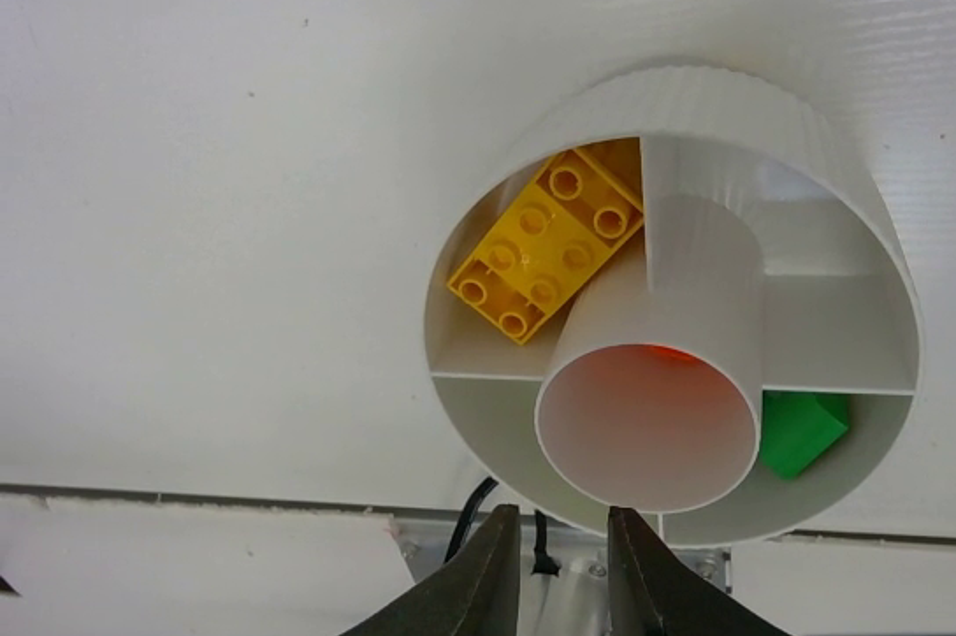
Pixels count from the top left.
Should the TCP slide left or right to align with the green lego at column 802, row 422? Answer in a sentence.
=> The green lego at column 802, row 422 lies to the gripper's right.
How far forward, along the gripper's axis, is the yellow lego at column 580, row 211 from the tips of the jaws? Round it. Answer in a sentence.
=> To be level with the yellow lego at column 580, row 211, the gripper must still advance 9 cm.
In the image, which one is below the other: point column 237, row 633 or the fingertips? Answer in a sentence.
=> In the image, point column 237, row 633 is below the fingertips.
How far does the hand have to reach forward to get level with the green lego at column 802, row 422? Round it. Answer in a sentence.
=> Only counting the approach direction, the green lego at column 802, row 422 is forward of the fingertip plane by 7 cm.
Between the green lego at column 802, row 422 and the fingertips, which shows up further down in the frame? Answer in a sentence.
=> The fingertips are further down in the frame.
